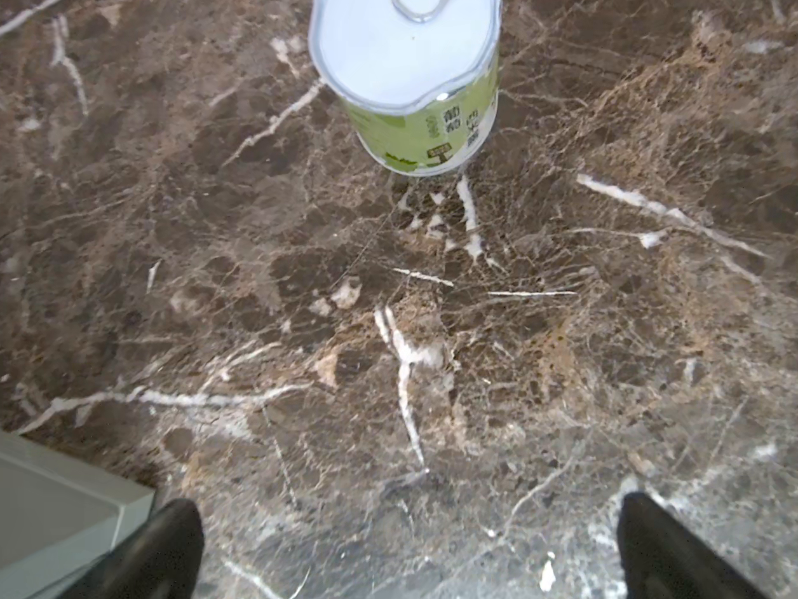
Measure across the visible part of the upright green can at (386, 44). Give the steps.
True size ≈ 7.2 cm
Endpoints: (308, 42), (498, 49)
Size in pixels = √((498 - 308)² + (49 - 42)²) = 190 px
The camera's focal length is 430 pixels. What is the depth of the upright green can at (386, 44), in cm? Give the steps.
Depth = focal length · true size / size in pixels = 430 · 7.2 / 190 = 16.3 cm
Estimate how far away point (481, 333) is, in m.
0.201
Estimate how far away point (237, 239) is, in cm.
22.7
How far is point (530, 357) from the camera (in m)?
0.196
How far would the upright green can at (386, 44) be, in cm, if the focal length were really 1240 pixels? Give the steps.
Depth = focal length · true size / size in pixels = 1240 · 7.2 / 190 = 47.0 cm
